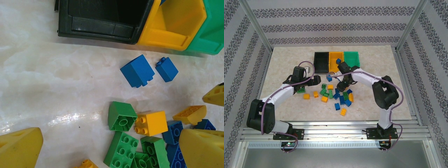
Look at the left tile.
[INFO] grip width for the yellow brick at pixel 151,123: 3 cm
[INFO] object length the yellow brick at pixel 151,123: 5 cm
